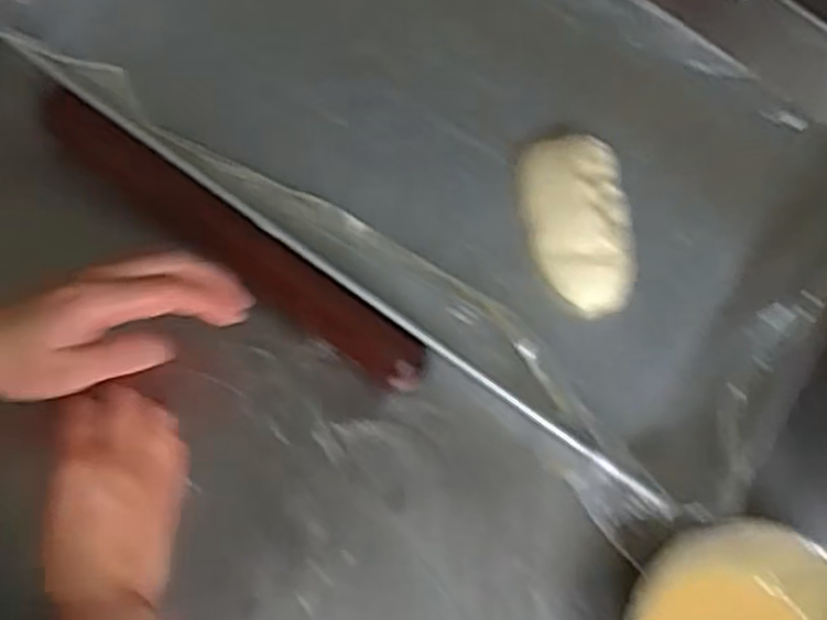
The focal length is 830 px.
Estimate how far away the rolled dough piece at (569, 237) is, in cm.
61.1
